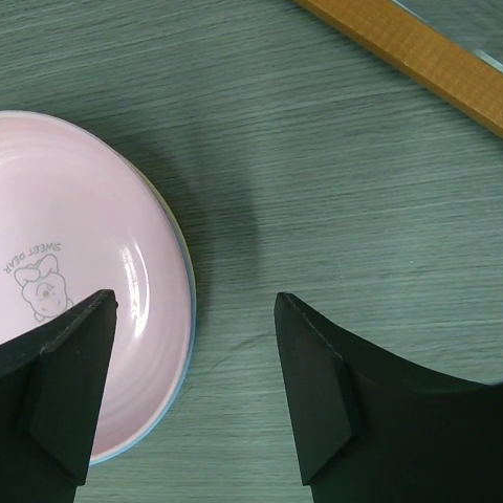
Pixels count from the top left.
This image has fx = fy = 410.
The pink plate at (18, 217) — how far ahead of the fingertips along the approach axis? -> The axial distance from the jaws to the pink plate at (18, 217) is 85 mm.
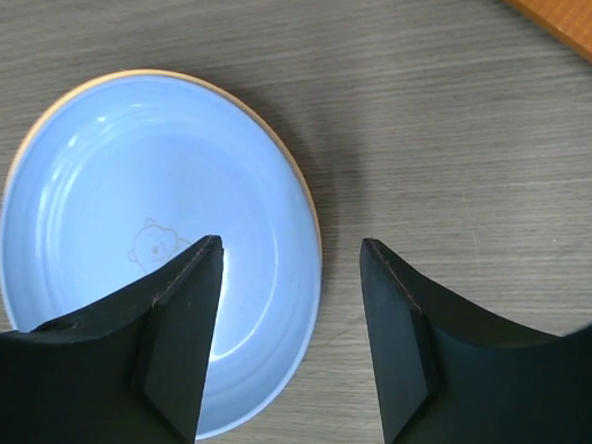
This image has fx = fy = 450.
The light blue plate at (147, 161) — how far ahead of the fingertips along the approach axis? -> The axial distance from the jaws to the light blue plate at (147, 161) is 98 mm.
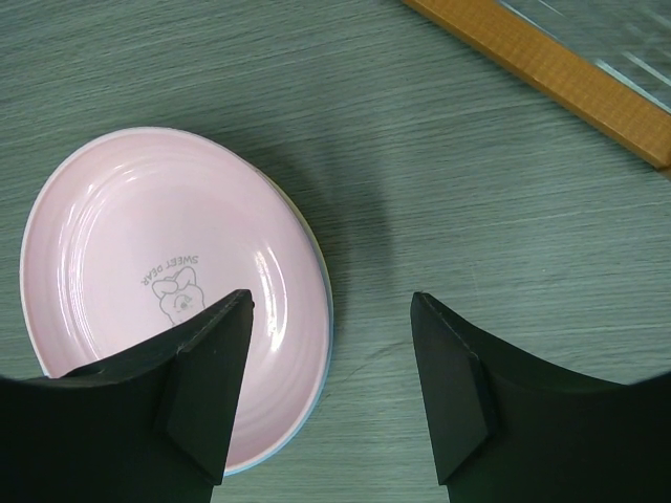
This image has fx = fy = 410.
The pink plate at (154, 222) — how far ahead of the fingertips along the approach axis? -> The axial distance from the jaws to the pink plate at (154, 222) is 84 mm.
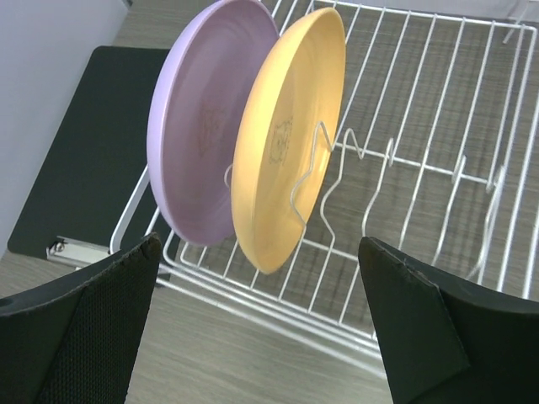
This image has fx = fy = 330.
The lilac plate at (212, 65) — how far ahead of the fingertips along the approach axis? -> The axial distance from the jaws to the lilac plate at (212, 65) is 152 mm.
